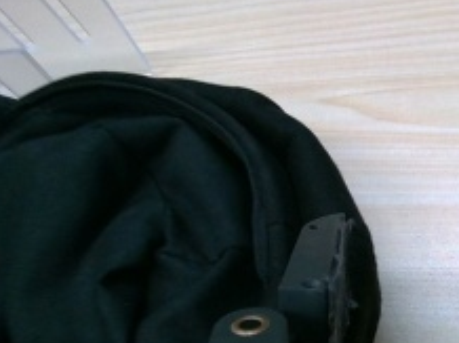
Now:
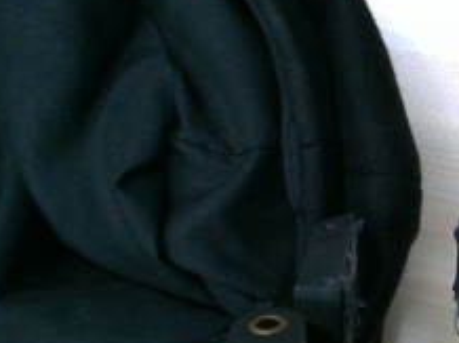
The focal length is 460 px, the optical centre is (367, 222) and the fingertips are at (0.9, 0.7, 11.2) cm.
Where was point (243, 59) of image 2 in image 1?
[222, 185]
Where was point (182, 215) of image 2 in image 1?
[155, 312]
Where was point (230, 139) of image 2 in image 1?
[207, 250]
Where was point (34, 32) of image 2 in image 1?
[57, 184]
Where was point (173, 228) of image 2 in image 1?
[146, 324]
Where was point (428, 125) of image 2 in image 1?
[388, 255]
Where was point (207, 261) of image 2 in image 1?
out of view
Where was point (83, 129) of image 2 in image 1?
[77, 260]
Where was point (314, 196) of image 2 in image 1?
[279, 262]
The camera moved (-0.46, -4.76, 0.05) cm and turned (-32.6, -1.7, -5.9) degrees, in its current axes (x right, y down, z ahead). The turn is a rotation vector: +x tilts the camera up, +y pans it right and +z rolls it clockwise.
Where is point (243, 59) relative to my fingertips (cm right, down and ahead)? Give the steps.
Same point in image 1: (222, 185)
Lens distortion: small
Without the rotation = (222, 185) rotated by (32.6, 1.7, 5.9) degrees = (223, -145)
Parallax in y = -145 - 59 = -204 px
Pixels from centre = -145 - 222 = -367 px
Depth = (focal length * move down - pixels from centre * move ahead) / parallax = (460 * (-4.76) - (-367) * 0.05) / (-204) = (-2189.6 - (-18.35)) / (-204) = -2171.25 / (-204) = 10.6 cm
Right of the camera = (x - centre x) * depth / focal length = (243 - 367) * 10.6 / 460 = -2.9 cm
Down from the camera = (y - centre y) * depth / focal length = (59 - 222) * 10.6 / 460 = -3.8 cm
From the fingertips = (right, down, depth) - fingertips = (-2.9, -3.8, 10.6) - (0.9, 0.7, 11.2) = (-3.8, -4.5, -0.6) cm
Is that point where the fingertips would close? no
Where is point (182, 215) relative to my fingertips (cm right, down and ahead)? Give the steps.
Same point in image 1: (155, 312)
Lens distortion: small
Without the rotation = (155, 312) rotated by (32.6, 1.7, 5.9) degrees = (163, 18)
Parallax in y = 18 - 215 = -197 px
Pixels from centre = 18 - 222 = -204 px
Depth = (focal length * move down - pixels from centre * move ahead) / parallax = (460 * (-4.76) - (-204) * 0.05) / (-197) = (-2189.6 - (-10.2)) / (-197) = -2179.4 / (-197) = 11.1 cm
Right of the camera = (x - centre x) * depth / focal length = (182 - 367) * 11.1 / 460 = -4.5 cm
Down from the camera = (y - centre y) * depth / focal length = (215 - 222) * 11.1 / 460 = -0.2 cm
From the fingertips = (right, down, depth) - fingertips = (-4.5, -0.2, 11.1) - (0.9, 0.7, 11.2) = (-5.4, -0.9, -0.1) cm
Is that point where the fingertips would close? no
